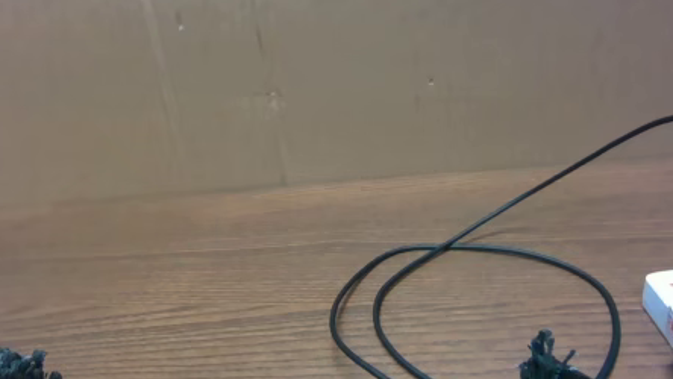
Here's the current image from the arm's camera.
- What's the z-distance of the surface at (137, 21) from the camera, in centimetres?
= 59.8
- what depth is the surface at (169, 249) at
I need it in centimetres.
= 54.0
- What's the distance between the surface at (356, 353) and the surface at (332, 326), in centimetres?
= 3.3
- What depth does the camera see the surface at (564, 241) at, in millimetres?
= 460
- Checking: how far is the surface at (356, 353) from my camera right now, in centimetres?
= 36.1
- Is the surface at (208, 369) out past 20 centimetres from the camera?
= yes
